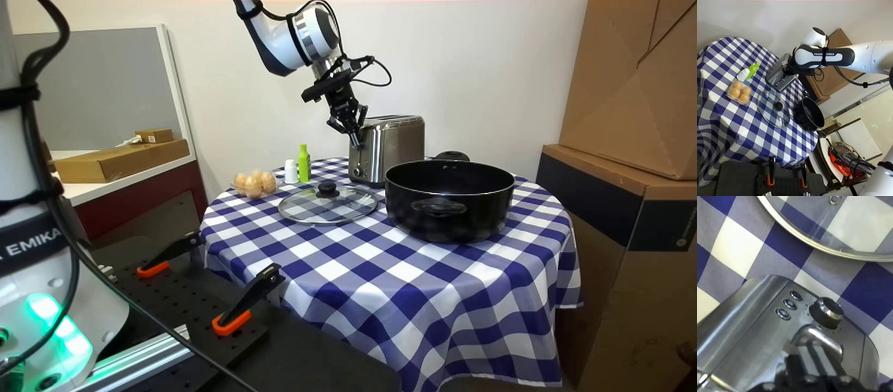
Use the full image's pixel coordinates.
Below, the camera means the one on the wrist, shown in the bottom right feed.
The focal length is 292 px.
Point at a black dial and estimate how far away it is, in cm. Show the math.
Pixel: (827, 311)
Edges: (814, 302), (839, 323)
Size in the image = √((839 - 814)² + (323 - 302)²) = 33 px
Actual size ≈ 2.6 cm
Distance from the camera = focal length × actual size / size in the image = 292 × 2.6 / 33 = 23.0 cm
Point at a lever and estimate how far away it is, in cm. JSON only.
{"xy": [818, 336], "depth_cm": 20.0}
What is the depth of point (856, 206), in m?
0.24
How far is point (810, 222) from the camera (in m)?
0.26
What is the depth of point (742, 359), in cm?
16.6
